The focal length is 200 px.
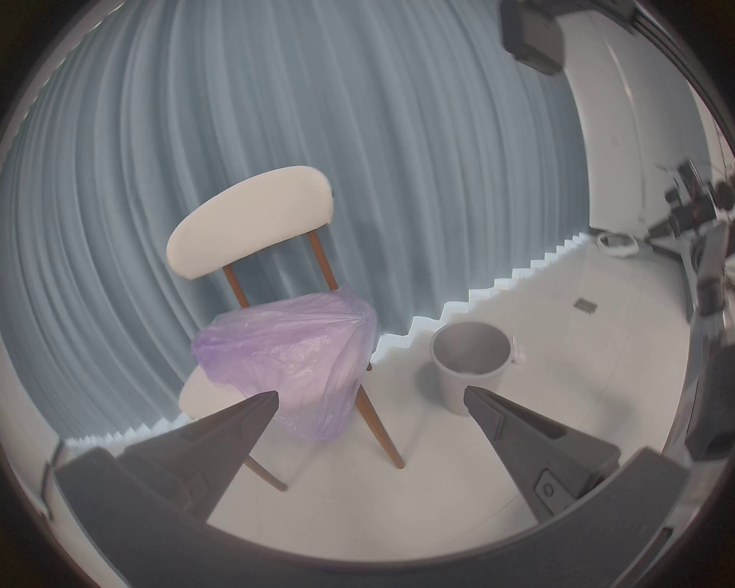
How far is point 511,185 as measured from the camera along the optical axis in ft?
2.75

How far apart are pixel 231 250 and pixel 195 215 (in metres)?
0.15

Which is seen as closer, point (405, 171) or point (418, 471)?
point (418, 471)

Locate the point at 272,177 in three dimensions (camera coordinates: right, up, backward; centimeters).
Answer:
(-24.1, 29.8, -42.8)

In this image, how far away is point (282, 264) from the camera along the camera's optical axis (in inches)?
24.78

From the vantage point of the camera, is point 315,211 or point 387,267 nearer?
point 315,211

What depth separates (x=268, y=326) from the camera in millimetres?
354

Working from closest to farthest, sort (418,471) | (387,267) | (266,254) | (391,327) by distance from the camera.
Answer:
1. (418,471)
2. (266,254)
3. (387,267)
4. (391,327)

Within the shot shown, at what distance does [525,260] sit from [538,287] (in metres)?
0.23

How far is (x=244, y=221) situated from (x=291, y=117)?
37.8 cm

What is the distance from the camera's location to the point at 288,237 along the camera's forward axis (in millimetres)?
506

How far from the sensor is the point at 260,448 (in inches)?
22.15

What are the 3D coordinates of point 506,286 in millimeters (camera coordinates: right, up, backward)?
(854, 50, -1059)

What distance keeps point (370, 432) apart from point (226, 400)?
1.598 ft

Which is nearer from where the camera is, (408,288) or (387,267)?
(387,267)

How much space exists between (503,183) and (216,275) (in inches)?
54.96

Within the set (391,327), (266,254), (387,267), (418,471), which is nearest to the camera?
(418,471)

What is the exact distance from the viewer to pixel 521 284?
1025 mm

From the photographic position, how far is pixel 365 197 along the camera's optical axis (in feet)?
2.13

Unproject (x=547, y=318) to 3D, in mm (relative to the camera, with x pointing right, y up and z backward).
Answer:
(851, -115, -727)

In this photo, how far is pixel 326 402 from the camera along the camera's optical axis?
222mm

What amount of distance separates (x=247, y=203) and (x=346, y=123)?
16.75 inches

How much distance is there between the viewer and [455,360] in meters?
0.64
